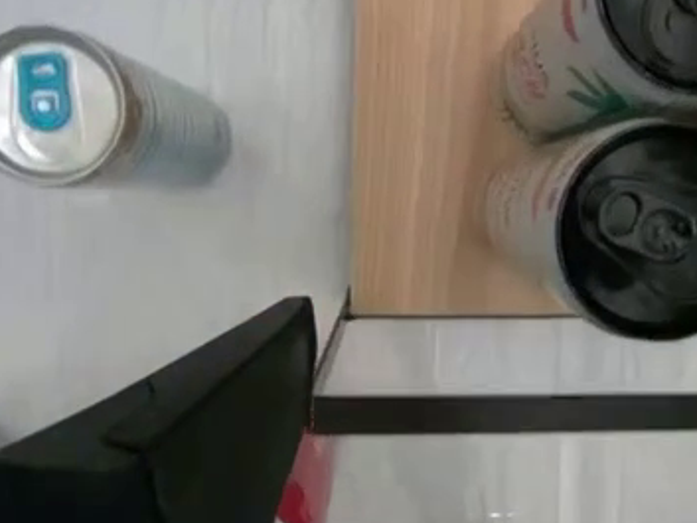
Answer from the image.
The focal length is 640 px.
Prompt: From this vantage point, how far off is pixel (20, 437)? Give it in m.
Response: 0.376 metres

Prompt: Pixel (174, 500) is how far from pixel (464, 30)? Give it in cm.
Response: 27.3 centimetres

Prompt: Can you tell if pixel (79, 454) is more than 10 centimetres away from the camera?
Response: No

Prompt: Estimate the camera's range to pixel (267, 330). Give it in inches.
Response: 3.7 inches

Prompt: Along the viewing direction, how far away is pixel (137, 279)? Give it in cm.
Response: 36.3 centimetres

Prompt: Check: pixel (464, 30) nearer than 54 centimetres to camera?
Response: Yes

